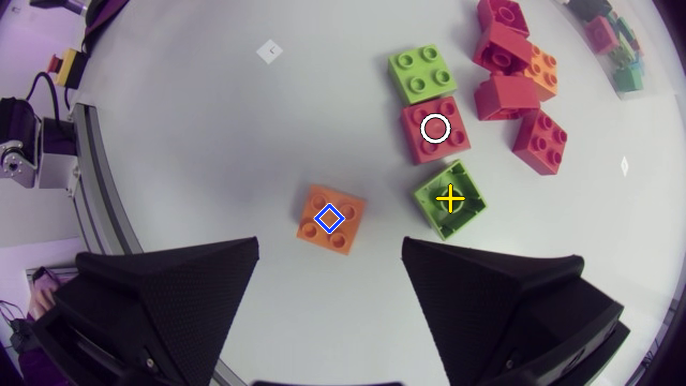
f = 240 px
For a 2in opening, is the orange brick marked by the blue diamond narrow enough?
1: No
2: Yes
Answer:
2
